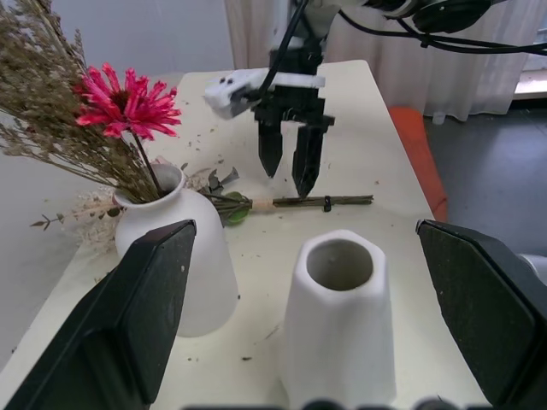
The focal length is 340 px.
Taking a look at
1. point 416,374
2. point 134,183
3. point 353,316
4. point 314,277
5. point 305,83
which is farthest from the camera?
point 305,83

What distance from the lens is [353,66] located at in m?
0.676

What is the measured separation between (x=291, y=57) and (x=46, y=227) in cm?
33.7

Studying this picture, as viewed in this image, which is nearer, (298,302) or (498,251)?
(498,251)

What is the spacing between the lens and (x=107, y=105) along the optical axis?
0.554ft

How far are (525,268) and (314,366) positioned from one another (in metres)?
0.123

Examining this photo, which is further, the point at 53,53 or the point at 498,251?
the point at 53,53

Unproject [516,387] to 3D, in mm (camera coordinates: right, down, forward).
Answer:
(47, 35, 64)

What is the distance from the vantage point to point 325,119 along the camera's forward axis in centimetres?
32.1

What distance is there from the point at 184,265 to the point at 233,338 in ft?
0.667

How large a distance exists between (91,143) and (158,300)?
14.4 centimetres

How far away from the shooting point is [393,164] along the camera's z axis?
427mm

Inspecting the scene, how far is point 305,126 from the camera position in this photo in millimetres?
324

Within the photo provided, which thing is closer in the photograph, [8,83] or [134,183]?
[8,83]

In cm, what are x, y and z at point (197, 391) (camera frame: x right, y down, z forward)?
(-5.6, 13.5, 24.5)

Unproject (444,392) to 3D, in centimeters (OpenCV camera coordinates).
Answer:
(11.8, 12.8, 23.0)

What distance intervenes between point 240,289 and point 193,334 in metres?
0.057

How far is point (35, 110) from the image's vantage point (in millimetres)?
159

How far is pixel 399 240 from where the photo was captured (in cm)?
33.4

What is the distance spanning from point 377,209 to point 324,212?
0.190ft

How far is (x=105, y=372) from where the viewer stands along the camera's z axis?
2.35 inches

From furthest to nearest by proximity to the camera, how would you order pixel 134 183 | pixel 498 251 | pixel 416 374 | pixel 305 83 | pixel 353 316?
pixel 305 83 → pixel 416 374 → pixel 134 183 → pixel 353 316 → pixel 498 251

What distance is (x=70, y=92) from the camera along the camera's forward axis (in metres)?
0.163
